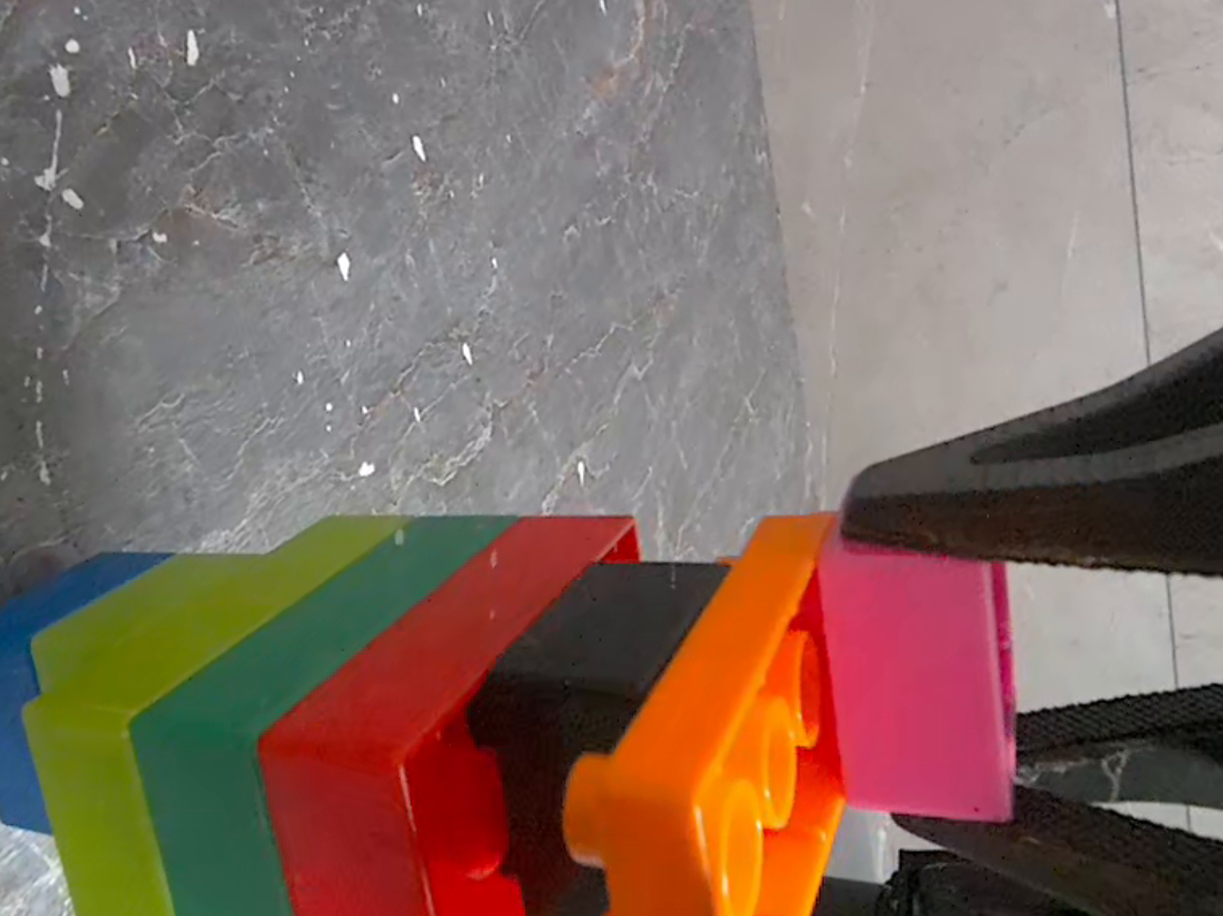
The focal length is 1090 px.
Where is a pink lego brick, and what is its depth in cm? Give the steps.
Position in the image: (920, 616)
Endpoints: (910, 552), (928, 815)
Apparent size = √((928 − 910)² + (815 − 552)²) = 264 px
Actual size ≈ 3.0 cm
Depth = focal length × actual size ÷ apparent size = 1090 × 3.0 ÷ 264 = 12.4 cm
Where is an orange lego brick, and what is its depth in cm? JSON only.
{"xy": [703, 818], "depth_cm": 9.3}
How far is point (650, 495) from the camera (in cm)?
42.5
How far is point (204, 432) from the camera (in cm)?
22.1
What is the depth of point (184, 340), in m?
0.218
